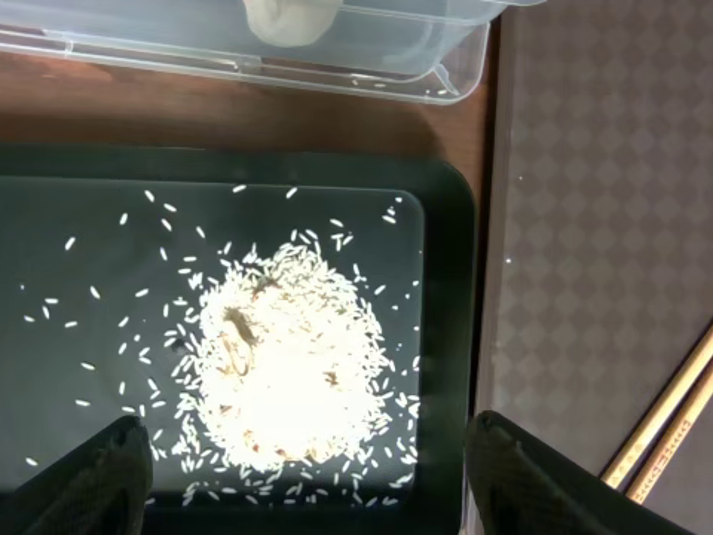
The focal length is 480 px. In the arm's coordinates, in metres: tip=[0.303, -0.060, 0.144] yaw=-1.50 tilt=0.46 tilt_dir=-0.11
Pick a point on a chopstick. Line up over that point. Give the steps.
Chopstick: pixel (645, 433)
Going straight down, the gripper lands at: (275, 333)
Error right in the image ≈ 0.201 m
Error up in the image ≈ -0.054 m
Image right, in the arm's axes = (cos(yaw), sin(yaw)) = (cos(-1.50), sin(-1.50)) = (0.071, -0.997)
Image up, in the arm's axes = (-sin(yaw), cos(yaw)) = (0.997, 0.071)
Move = error right * image right + error up * image up = 0.201 * (0.071, -0.997) + (-0.054) * (0.997, 0.071) = (-0.040, -0.204) m
New position = tip + move = (0.303, -0.060) + (-0.040, -0.204) = (0.263, -0.264) m
Length of the move = sqrt((-0.040)^2 + (-0.204)^2) = 0.208 m
Lined up before the move (within 0.02 m)? 0.208 >= 0.02, so no
